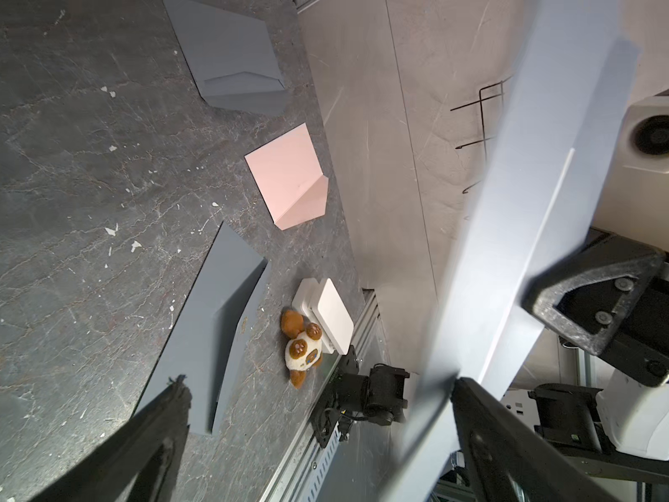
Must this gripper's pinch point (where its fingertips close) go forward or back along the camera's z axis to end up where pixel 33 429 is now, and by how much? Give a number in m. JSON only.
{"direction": "forward", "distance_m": 0.104}

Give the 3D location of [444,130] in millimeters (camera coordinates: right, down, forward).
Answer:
(250, -258, 644)

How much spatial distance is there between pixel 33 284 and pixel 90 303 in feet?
0.132

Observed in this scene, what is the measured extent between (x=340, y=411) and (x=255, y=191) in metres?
0.428

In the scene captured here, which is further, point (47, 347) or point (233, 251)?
point (233, 251)

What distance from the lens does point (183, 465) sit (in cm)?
29.8

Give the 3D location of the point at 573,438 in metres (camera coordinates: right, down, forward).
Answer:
(0.308, 0.227, 0.388)

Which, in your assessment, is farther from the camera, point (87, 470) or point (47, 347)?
point (47, 347)

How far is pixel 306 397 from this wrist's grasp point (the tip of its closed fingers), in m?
0.456

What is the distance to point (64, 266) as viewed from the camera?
221 millimetres

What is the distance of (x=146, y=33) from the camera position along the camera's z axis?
0.296 m

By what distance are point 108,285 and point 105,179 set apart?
0.092m

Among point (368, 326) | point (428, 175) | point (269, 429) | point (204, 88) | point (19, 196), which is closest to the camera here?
point (19, 196)

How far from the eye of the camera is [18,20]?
8.03 inches

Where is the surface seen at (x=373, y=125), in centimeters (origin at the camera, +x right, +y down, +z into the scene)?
(9.6, -29.8, 70.3)

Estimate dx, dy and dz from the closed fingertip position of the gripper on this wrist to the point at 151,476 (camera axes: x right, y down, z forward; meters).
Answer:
(-0.048, 0.014, -0.017)

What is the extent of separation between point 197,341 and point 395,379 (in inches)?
14.02

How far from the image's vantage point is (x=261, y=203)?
443 millimetres

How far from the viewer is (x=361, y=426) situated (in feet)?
2.252

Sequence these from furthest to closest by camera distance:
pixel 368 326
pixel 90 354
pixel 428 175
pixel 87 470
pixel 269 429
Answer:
pixel 368 326
pixel 428 175
pixel 269 429
pixel 90 354
pixel 87 470

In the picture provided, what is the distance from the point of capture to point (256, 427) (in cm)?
39.5

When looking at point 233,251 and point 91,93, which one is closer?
point 91,93

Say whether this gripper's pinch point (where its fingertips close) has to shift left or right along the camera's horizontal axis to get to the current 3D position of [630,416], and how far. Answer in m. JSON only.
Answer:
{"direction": "right", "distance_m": 0.336}

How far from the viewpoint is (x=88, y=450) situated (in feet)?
0.749

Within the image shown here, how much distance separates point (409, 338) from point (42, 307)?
0.836m

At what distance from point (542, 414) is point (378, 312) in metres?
0.482

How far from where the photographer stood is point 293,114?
1.802 feet
